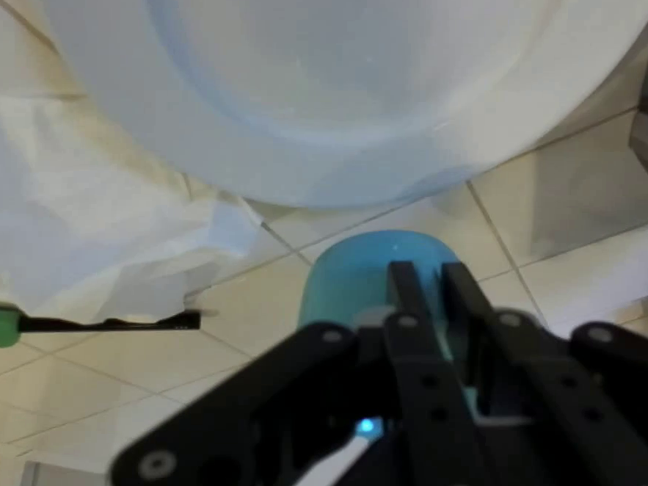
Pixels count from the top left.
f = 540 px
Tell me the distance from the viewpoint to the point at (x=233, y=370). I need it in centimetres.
Roughly 46.9 cm
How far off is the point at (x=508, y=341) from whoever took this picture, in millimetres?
Roughly 118 mm
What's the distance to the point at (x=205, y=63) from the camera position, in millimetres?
Roughly 208 mm
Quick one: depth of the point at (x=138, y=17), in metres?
Roughly 0.184 m
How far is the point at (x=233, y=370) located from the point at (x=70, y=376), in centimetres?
Roughly 13.3 cm
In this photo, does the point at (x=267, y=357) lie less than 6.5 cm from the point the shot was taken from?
No
